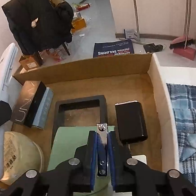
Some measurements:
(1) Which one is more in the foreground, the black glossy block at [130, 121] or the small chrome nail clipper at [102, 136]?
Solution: the small chrome nail clipper
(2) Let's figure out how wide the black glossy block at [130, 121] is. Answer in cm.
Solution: 2.9 cm
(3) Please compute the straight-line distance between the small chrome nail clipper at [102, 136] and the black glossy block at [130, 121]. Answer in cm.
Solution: 3.9 cm
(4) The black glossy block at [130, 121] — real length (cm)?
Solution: 4.4 cm
